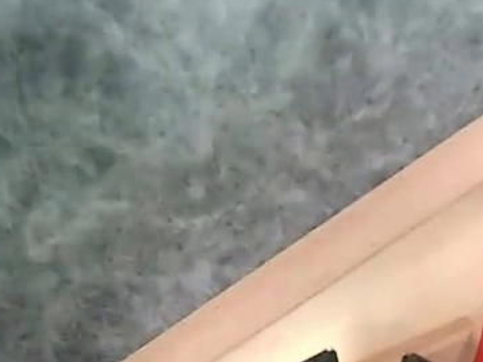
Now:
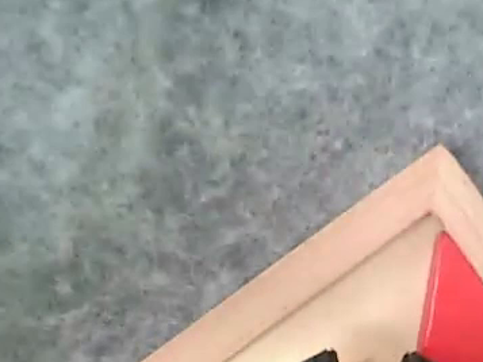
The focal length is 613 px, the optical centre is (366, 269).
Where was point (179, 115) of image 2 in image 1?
[348, 22]
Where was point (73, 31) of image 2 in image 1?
out of view
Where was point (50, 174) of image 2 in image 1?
[197, 68]
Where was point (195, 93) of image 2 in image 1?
[367, 1]
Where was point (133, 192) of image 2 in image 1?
[285, 99]
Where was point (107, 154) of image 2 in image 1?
[262, 54]
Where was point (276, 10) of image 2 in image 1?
out of view
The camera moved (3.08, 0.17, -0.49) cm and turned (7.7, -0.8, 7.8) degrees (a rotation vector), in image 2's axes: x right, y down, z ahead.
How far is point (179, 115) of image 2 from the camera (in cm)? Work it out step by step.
In image 1: (348, 22)
Lens distortion: small
Without the rotation = (348, 22) rotated by (-7.7, 0.8, -7.8) degrees = (331, 117)
Parallax in x = 331 − 179 = 152 px
Pixels from centre = 331 − 366 = -35 px
Depth = (focal length × move right − pixels from centre × move ahead) ÷ parallax = (613 × 3.08 − (-35) × (-0.49)) ÷ 152 = (1888.04 − 17.15) ÷ 152 = 1870.89 ÷ 152 = 12.3 cm
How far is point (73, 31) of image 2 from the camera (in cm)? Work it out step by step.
In image 1: out of view, so can't triangulate
Depth ≈ 12.4 cm
